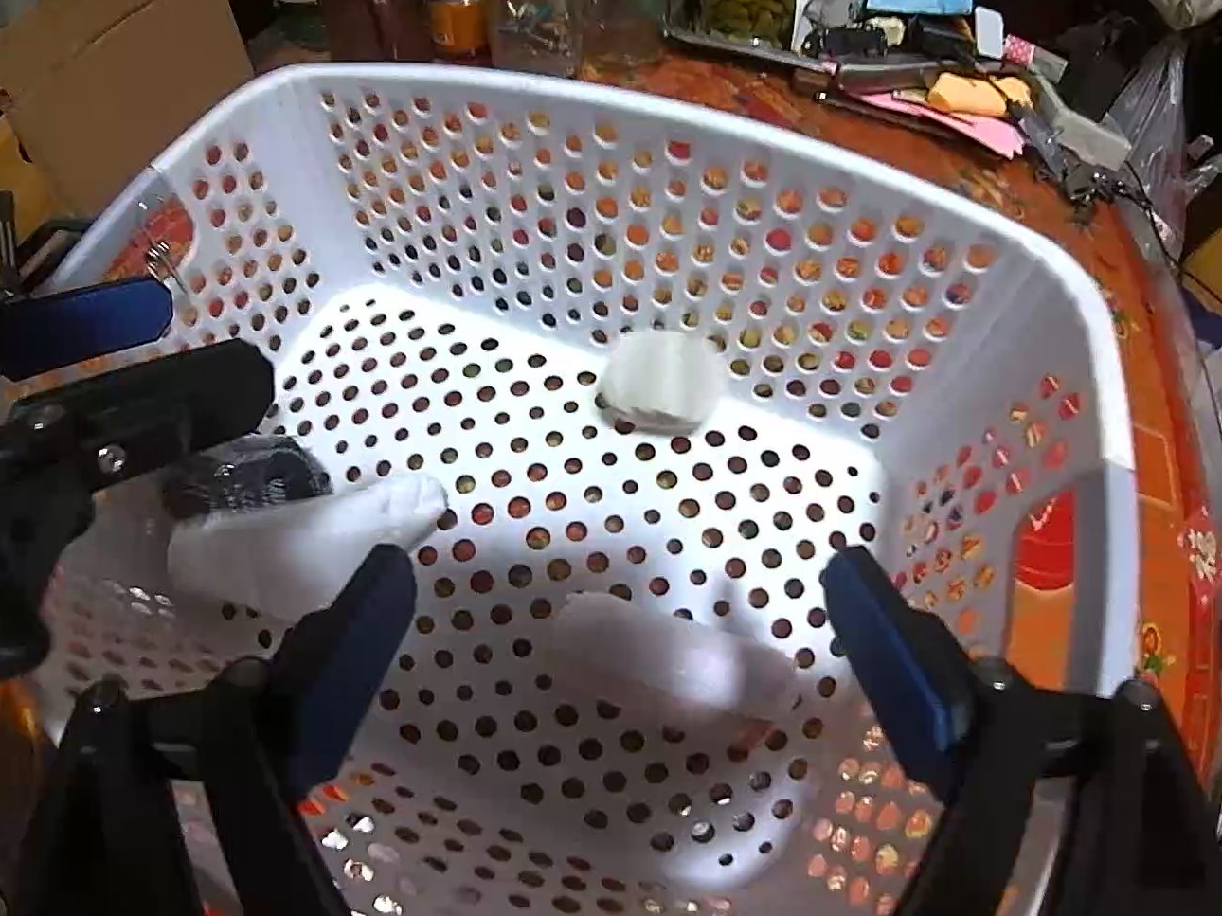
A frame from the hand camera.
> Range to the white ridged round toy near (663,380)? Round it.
Approximately 23 cm.
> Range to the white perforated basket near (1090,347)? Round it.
Approximately 11 cm.
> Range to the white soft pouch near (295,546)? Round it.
Approximately 17 cm.
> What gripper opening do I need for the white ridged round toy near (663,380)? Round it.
About 5 cm, judging by the image.
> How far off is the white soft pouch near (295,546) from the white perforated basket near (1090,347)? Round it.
That's roughly 24 cm.
